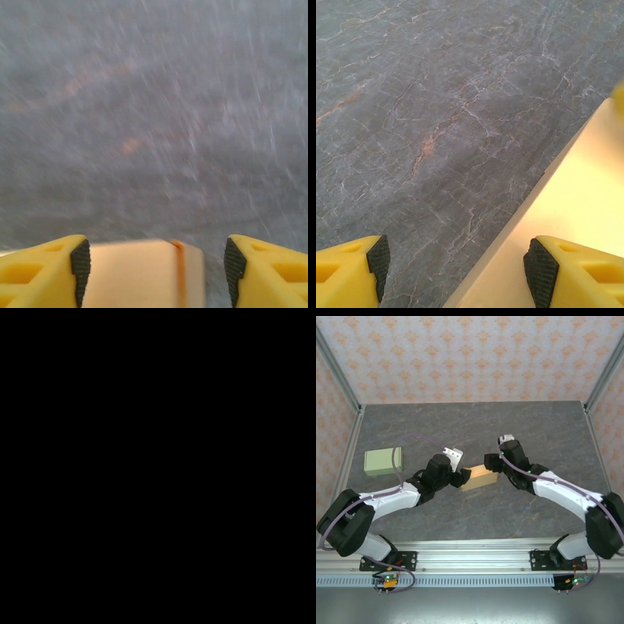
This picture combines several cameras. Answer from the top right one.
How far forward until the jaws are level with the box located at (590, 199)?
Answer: 2.8 cm
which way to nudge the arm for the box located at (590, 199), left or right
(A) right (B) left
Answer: (A) right
